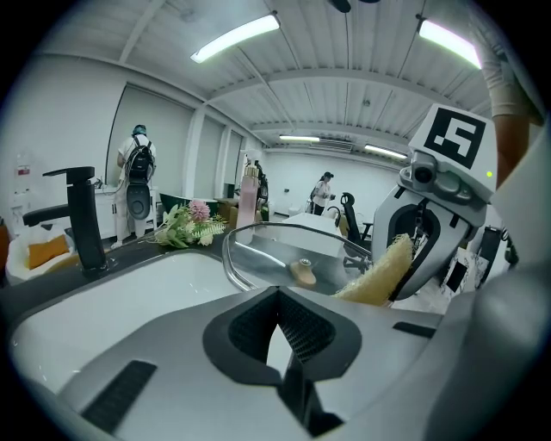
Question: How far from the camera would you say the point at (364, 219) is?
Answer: 3950 millimeters.

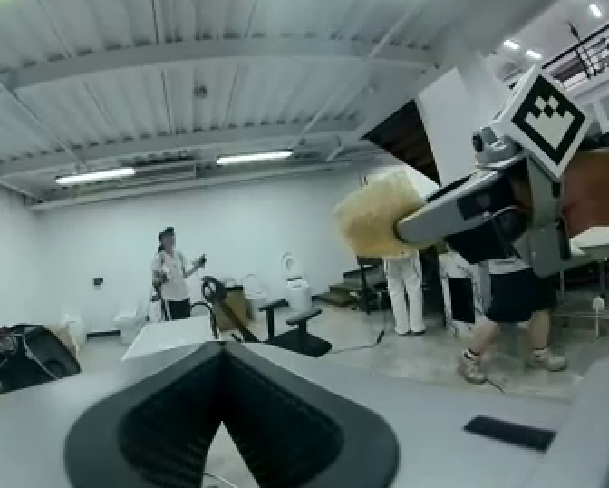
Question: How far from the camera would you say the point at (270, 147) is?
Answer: 4277 millimeters.

